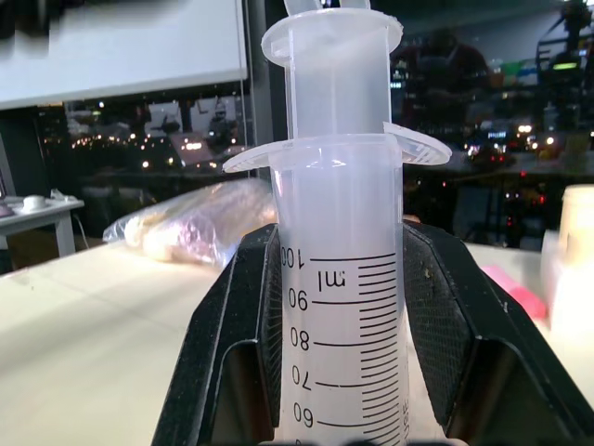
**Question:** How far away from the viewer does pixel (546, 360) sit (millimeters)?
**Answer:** It's about 56 mm away.

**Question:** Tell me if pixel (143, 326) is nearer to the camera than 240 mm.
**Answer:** no

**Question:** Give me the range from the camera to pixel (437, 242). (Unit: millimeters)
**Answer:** Maybe 82 mm.

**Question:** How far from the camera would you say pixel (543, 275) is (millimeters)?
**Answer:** Pixel (543, 275) sits about 367 mm away.

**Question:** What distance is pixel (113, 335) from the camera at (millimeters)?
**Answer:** The camera is 383 mm from pixel (113, 335).

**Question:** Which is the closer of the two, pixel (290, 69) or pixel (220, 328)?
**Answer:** The nearer one is pixel (220, 328).

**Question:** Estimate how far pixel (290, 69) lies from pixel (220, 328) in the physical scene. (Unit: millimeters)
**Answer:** Roughly 68 mm.

